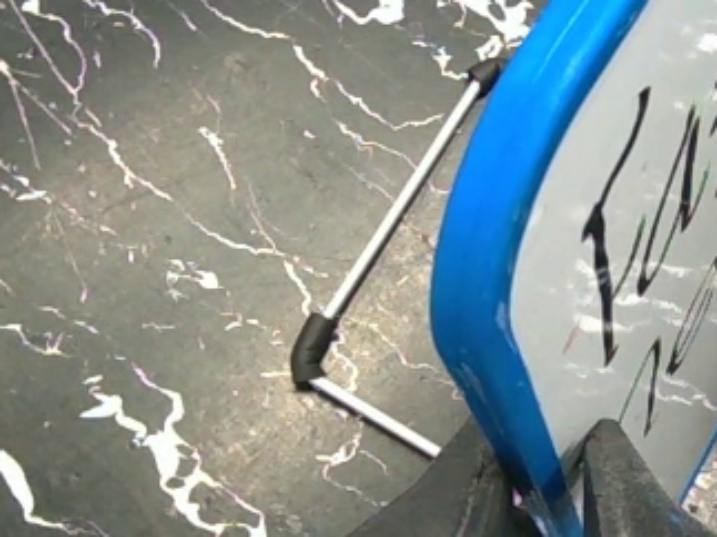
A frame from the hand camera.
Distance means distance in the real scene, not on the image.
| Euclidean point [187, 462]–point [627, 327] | 25.5 centimeters |
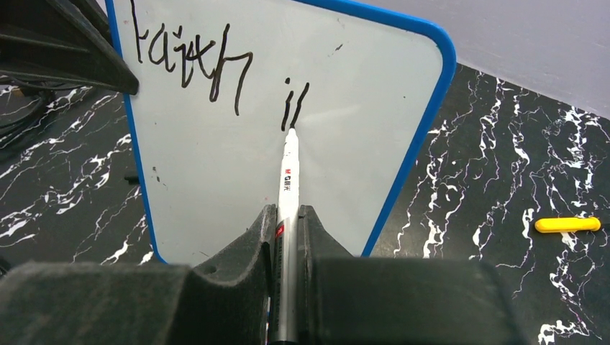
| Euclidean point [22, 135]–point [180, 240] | 36.8 centimeters |
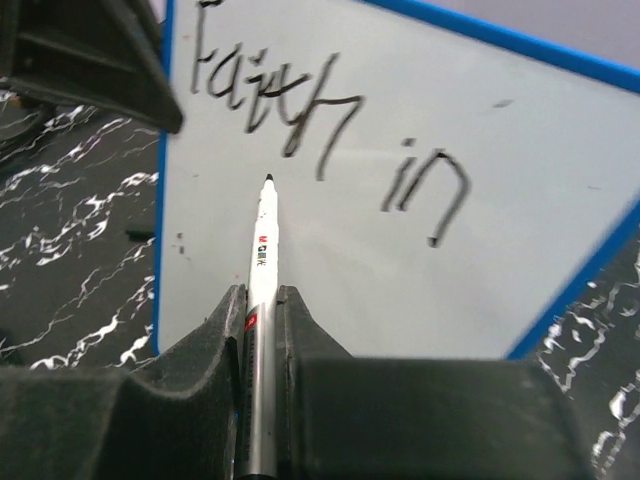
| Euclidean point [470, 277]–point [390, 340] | 5.9 centimeters |
